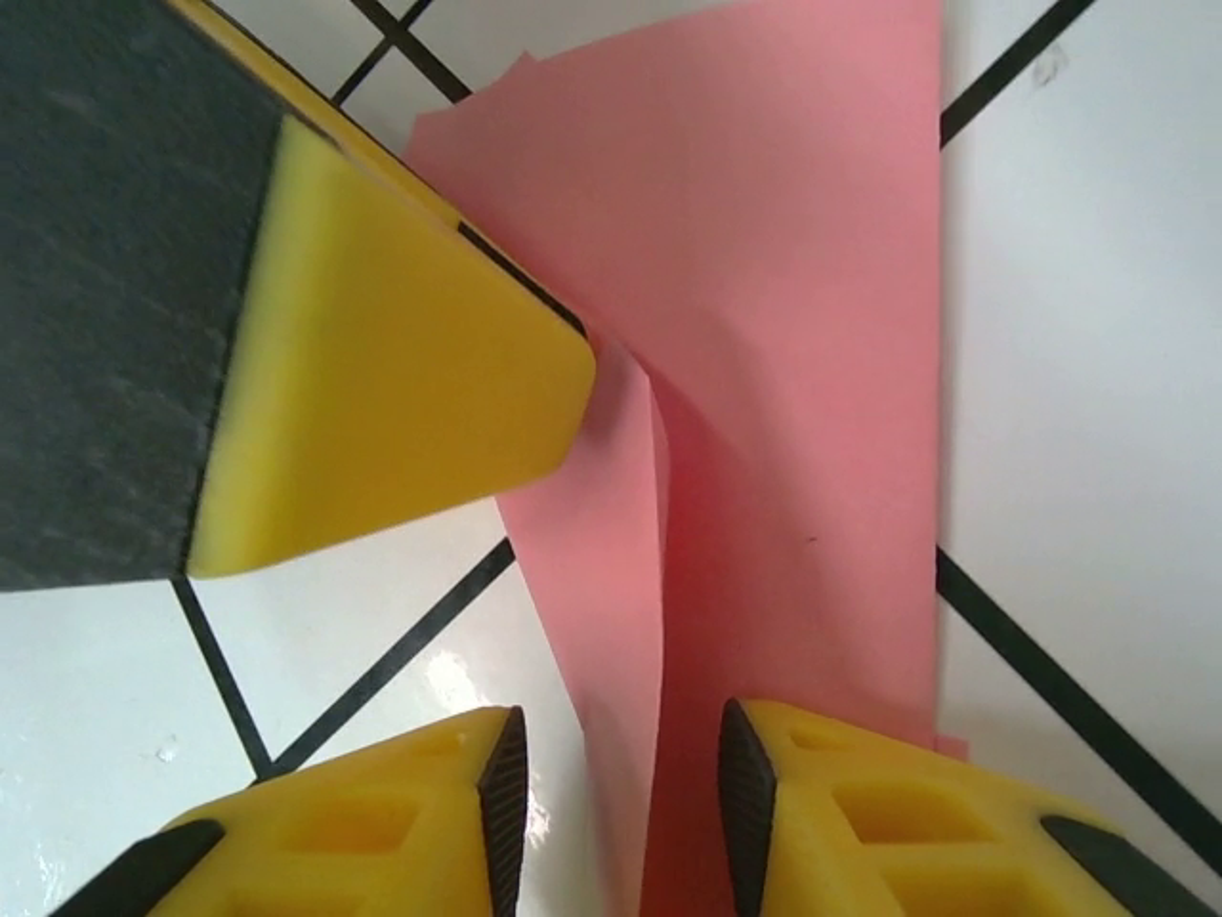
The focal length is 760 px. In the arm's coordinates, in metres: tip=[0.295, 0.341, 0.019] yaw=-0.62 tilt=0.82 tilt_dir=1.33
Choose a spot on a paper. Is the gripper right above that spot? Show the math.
Paper: at (783, 287)
Going straight down, the gripper lands at: (649, 740)
Error right in the image ≈ 0.023 m
Error up in the image ≈ 0.061 m
Image right, in the arm's axes = (cos(yaw), sin(yaw)) = (cos(-0.62), sin(-0.62)) = (0.814, -0.581)
Image up, in the arm's axes = (-sin(yaw), cos(yaw)) = (0.581, 0.814)
Move = error right × image right + error up × image up = 0.023 × (0.814, -0.581) + 0.061 × (0.581, 0.814) = (0.054, 0.036) m
Goal = tip + move = (0.295, 0.341) + (0.054, 0.036) = (0.349, 0.377) m
Length of the move = √(0.054² + 0.036²) = 0.065 m
Lined up (within 0.02 m)? 0.065 ≥ 0.02, so no
